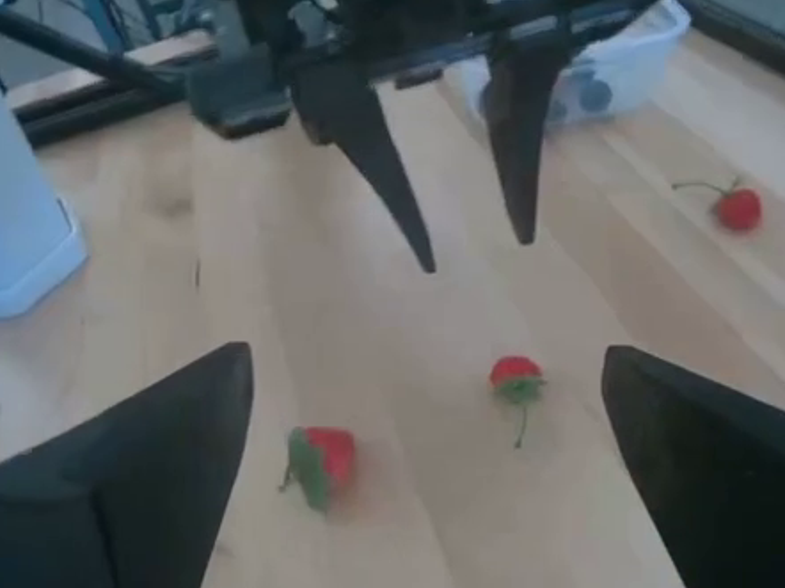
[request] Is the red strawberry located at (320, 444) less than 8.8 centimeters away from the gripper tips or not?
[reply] no
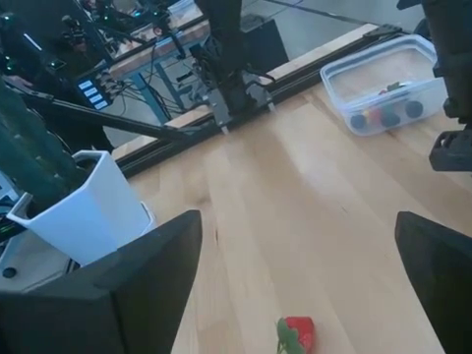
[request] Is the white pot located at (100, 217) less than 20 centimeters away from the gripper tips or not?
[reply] no
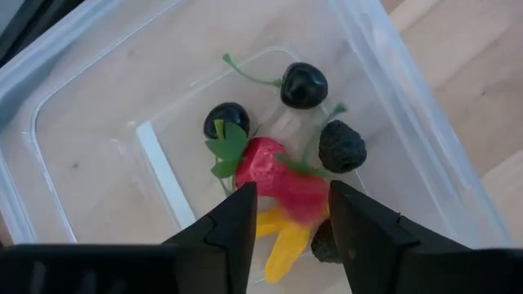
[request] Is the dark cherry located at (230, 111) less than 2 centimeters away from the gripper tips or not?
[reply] no
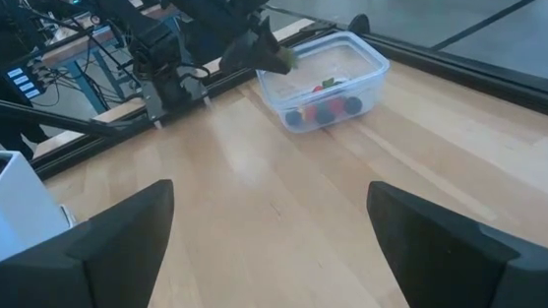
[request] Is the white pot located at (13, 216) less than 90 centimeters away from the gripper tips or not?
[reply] yes
